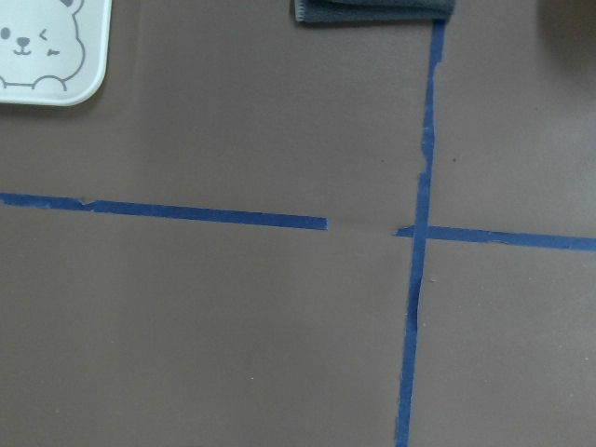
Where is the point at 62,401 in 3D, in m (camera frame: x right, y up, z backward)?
(-0.188, -0.143, -0.342)

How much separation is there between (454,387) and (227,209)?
22.4 centimetres

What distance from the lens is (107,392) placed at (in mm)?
341

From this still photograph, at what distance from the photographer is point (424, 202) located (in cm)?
33.3

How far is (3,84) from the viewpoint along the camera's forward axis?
0.34m

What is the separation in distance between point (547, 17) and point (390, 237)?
8.25 inches

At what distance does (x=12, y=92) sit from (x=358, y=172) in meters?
0.28

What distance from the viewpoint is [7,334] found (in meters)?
0.34

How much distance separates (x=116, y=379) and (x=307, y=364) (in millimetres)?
152

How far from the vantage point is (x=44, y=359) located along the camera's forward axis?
34.3 cm

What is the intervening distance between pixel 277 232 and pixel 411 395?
16.3cm

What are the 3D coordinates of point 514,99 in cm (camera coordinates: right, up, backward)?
(16.6, 9.5, -33.2)

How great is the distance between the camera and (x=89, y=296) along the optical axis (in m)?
0.34

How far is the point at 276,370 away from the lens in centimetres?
33.6

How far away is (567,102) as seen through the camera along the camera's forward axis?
0.33 m

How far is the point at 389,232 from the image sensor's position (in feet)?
1.10

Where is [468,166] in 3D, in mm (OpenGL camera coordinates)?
(131, 43, -333)

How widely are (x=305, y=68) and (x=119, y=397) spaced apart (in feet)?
0.98
